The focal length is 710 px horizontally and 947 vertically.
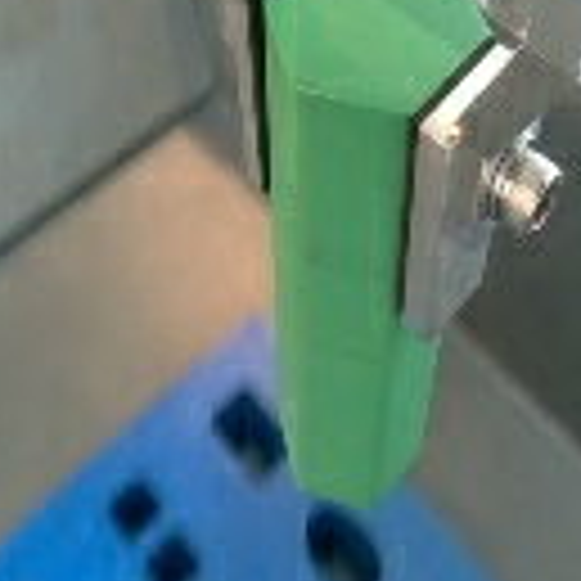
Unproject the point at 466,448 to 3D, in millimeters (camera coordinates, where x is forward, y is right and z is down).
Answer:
(435, 111, 75)

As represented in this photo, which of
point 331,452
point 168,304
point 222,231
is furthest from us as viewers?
point 222,231

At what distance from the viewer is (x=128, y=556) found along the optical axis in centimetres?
34.7

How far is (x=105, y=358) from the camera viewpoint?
0.468 metres

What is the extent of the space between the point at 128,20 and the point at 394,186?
0.466 meters

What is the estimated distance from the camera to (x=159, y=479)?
1.210ft

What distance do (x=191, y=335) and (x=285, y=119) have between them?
1.184 feet

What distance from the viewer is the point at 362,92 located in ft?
0.374

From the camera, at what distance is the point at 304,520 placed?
1.172 feet

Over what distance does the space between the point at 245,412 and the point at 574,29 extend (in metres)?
0.325

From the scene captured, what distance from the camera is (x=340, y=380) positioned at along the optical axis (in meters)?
0.151

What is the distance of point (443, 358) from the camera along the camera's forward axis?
1.537 ft

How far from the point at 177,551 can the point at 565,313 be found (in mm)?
244

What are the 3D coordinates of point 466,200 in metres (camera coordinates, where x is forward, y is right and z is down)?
(0.114, 0.029, -0.011)

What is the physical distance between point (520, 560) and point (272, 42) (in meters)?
0.342

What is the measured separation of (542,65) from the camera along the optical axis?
0.109 m

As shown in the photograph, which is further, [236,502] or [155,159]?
[155,159]

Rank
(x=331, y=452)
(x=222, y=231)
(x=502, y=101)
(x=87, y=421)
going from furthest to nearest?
(x=222, y=231)
(x=87, y=421)
(x=331, y=452)
(x=502, y=101)

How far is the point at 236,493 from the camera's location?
365 mm

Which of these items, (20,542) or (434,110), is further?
(20,542)

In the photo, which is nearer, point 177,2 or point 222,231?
point 222,231

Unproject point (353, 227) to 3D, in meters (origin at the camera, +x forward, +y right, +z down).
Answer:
(0.127, 0.011, -0.008)

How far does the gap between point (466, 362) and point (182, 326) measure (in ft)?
0.631
